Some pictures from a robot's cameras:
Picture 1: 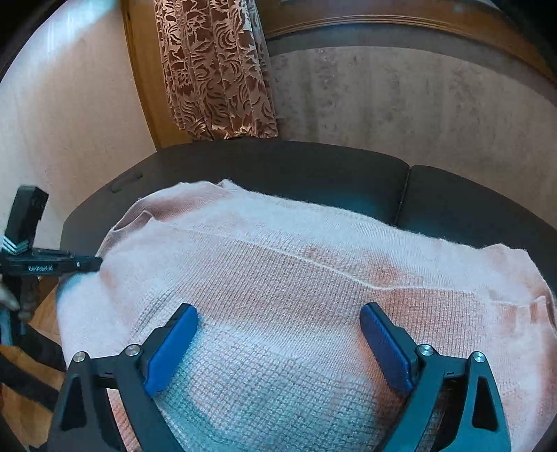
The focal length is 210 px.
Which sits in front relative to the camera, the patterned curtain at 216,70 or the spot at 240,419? The spot at 240,419 is nearer the lens.
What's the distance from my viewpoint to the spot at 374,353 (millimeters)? Maybe 98 mm.
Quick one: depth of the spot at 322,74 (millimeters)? I'd say 435 mm.
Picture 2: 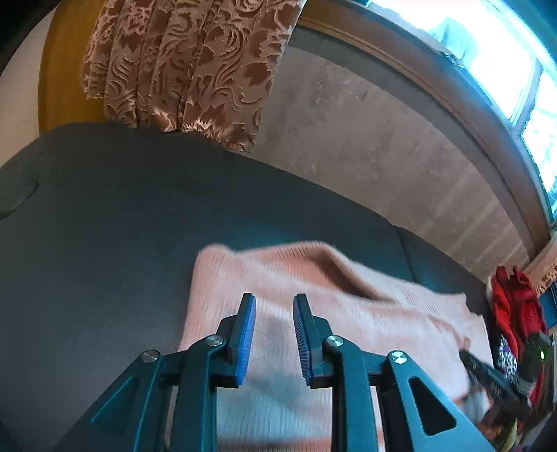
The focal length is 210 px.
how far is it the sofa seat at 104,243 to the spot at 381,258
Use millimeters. roughly 376 mm
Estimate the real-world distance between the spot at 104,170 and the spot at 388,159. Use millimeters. Looks like 587 mm.
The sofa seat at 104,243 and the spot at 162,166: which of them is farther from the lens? The spot at 162,166 sits farther back.
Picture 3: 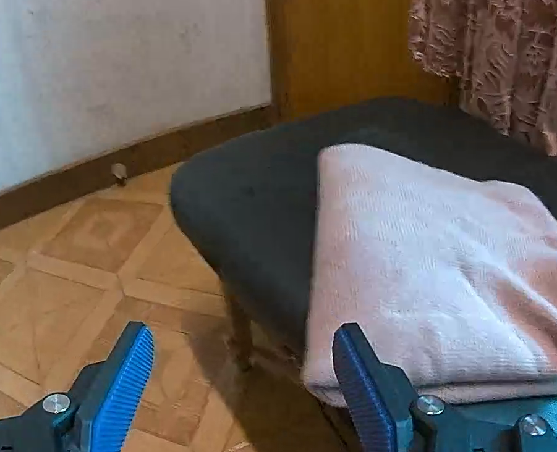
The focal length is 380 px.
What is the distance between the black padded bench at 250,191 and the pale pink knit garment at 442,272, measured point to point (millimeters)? I'd say 294 mm.
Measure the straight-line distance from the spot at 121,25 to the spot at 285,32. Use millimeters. The distance is about 688 mm.
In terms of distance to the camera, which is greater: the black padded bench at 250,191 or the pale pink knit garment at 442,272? Farther: the black padded bench
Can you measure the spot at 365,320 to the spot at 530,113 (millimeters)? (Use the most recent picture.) Roughly 620 mm.
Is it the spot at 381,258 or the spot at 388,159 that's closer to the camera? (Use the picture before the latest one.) The spot at 381,258 is in front.
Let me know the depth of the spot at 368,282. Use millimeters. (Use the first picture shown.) Looks like 139 mm.
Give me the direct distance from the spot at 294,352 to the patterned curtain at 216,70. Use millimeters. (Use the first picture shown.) About 653 mm.
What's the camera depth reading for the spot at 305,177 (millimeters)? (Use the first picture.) It's 333 mm away.
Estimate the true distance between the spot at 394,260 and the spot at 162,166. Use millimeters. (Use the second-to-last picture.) It's about 403 mm.
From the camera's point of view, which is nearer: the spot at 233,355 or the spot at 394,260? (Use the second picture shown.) The closer one is the spot at 233,355.
